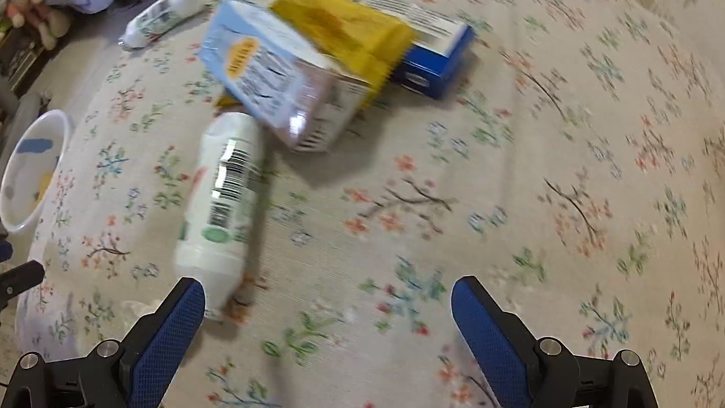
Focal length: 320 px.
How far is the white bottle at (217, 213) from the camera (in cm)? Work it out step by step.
Actual span ≈ 3.9 cm
Edges: (186, 206), (256, 222)
Span in the image = √((256 − 186)² + (222 − 206)²) = 72 px
Depth = focal length × actual span / span in the image = 320 × 3.9 / 72 = 17.3 cm
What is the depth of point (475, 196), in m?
0.17
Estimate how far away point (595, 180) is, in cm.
15.4
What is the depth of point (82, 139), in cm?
26.8
